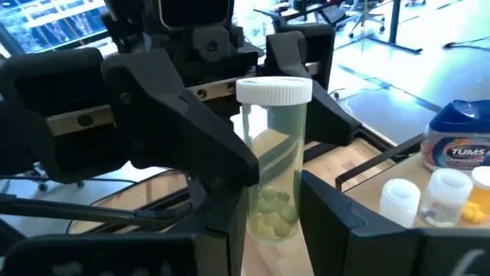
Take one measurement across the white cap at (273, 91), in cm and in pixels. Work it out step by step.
Actual size ≈ 2.6 cm
Edges: (236, 91), (311, 91)
Size in the image = 311 − 236 = 75 px
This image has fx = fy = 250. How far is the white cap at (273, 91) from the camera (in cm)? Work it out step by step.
Distance = focal length × actual size ÷ size in the image = 250 × 2.6 ÷ 75 = 8.7 cm
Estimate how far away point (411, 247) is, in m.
0.039
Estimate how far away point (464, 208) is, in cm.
25.1
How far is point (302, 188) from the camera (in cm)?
9.3
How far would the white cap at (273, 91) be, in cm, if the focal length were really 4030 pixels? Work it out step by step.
Distance = focal length × actual size ÷ size in the image = 4030 × 2.6 ÷ 75 = 139.7 cm
